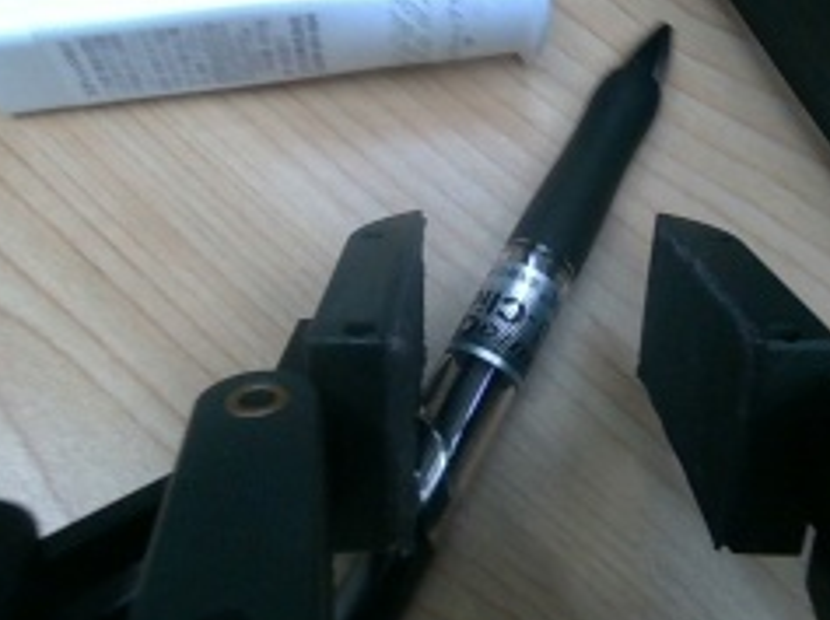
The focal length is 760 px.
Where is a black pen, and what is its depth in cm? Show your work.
Location: (474, 380)
Opposite edges: (463, 321), (534, 359)
Span in pixels = √((534 - 463)² + (359 - 321)²) = 81 px
Actual span ≈ 1.1 cm
Distance from the camera = focal length × actual span / span in pixels = 760 × 1.1 / 81 = 10.3 cm
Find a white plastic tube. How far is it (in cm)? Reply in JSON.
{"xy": [113, 19], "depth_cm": 11.1}
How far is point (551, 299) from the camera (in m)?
0.111
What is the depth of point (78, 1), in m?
0.111
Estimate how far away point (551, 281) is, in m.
0.111
